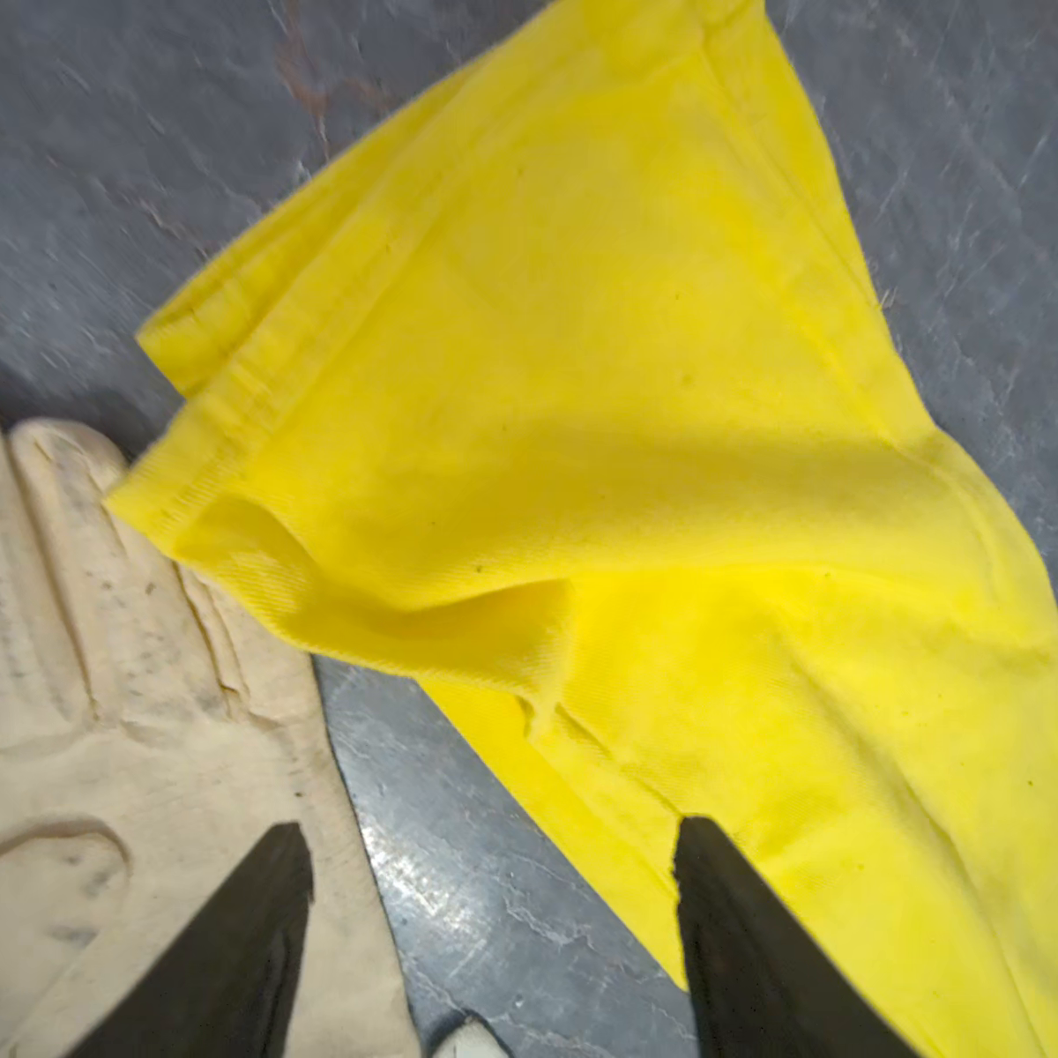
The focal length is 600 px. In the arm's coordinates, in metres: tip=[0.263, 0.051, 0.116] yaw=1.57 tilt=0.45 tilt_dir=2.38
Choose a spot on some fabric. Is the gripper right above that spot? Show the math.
Fabric: pixel (555, 457)
Where the gripper would land: (398, 684)
Gap right in the image ≈ 0.059 m
Gap up in the image ≈ 0.054 m
Image right, in the arm's axes = (cos(yaw), sin(yaw)) = (cos(1.57), sin(1.57)) = (0.001, 1.000)
Image up, in the arm's axes = (-sin(yaw), cos(yaw)) = (-1.000, 0.001)
Move = gap right × image right + gap up × image up = 0.059 × (0.001, 1.000) + 0.054 × (-1.000, 0.001) = (-0.054, 0.059) m
New position = tip + move = (0.263, 0.051) + (-0.054, 0.059) = (0.209, 0.110) m
Length of the move = √((-0.054)² + 0.059²) = 0.080 m
Lined up (within 0.02 m)? 0.080 ≥ 0.02, so no
